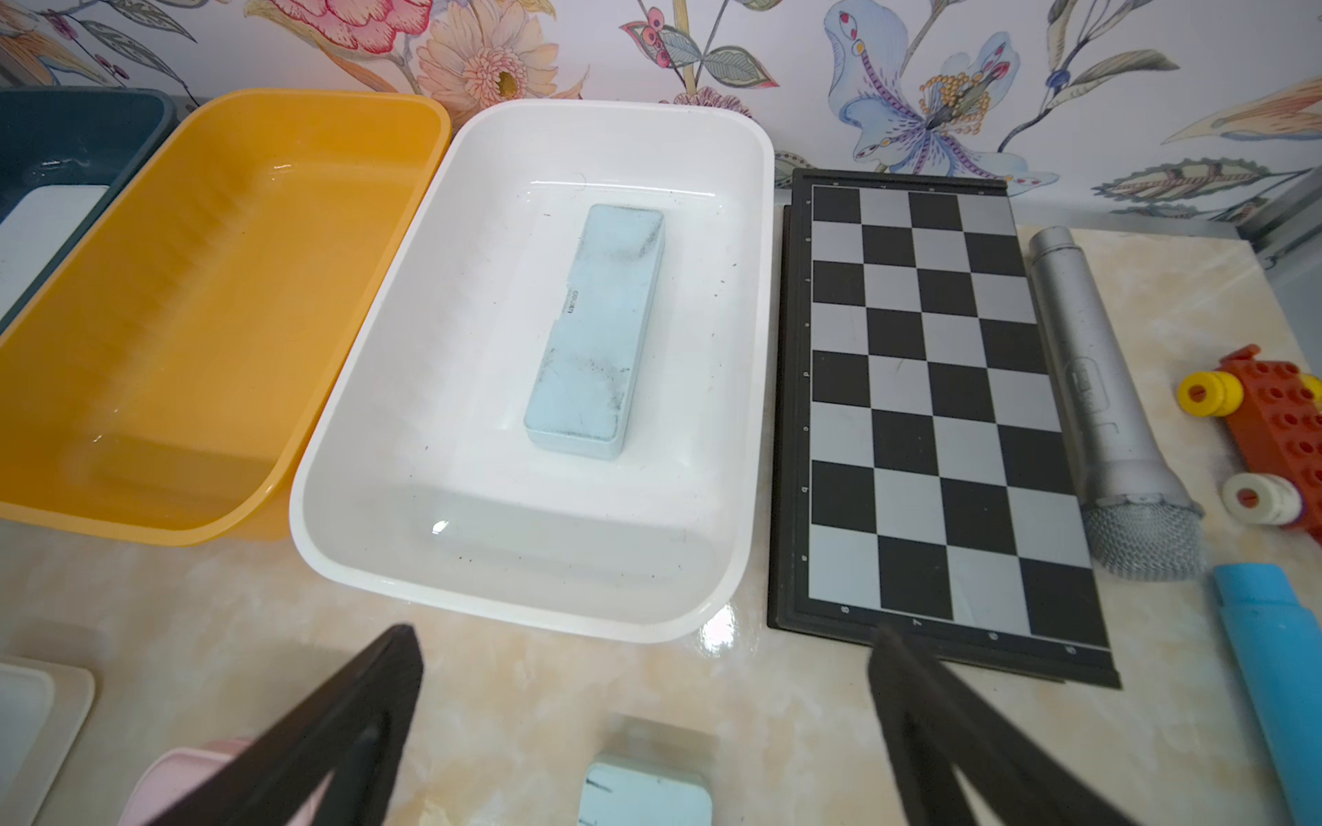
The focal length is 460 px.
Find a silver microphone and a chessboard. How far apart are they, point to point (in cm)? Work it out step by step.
Silver microphone: pixel (1140, 511), depth ≈ 24.6 cm
Chessboard: pixel (925, 509), depth ≈ 26.0 cm
Offset across the image ≈ 10.6 cm
Depth offset = 26.0 − 24.6 = 1.4 cm
Total distance = √(offset across the image² + depth offset²) = √(10.6² + 1.4²) = 10.7 cm
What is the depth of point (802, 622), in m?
0.24
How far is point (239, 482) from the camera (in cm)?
33.4
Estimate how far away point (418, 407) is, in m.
0.34
